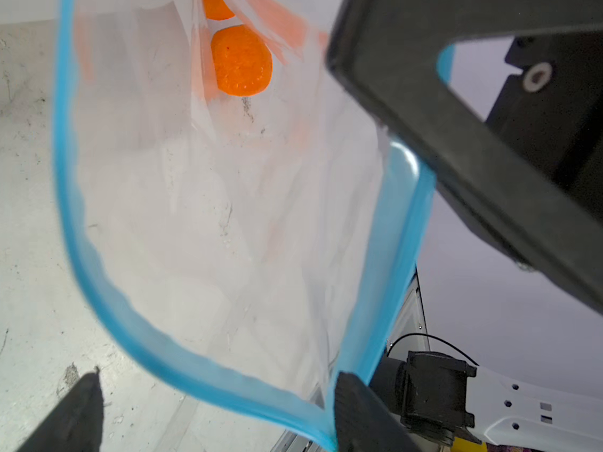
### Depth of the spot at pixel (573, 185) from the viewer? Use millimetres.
93

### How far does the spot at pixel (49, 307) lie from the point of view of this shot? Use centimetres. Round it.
20

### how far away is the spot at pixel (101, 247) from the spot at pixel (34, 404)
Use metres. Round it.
0.10

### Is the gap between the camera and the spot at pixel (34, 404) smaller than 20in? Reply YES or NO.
YES.

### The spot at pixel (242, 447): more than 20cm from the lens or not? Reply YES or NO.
YES.

